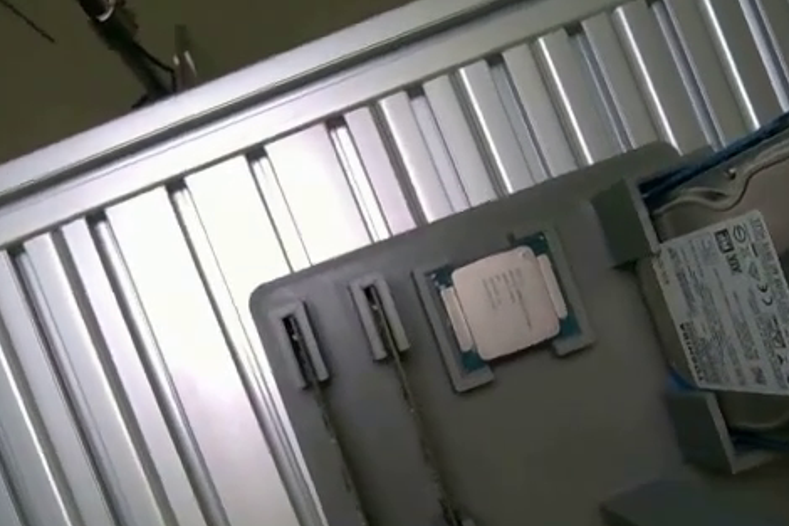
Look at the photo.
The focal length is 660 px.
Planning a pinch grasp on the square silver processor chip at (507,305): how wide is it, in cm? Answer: I'd estimate 3.8 cm.
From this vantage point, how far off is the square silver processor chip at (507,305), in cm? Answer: Estimated at 28.4 cm.
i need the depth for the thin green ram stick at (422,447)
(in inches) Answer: Roughly 11.6 in.
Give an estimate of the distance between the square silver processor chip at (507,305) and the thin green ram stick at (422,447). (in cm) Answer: That's roughly 7.3 cm.
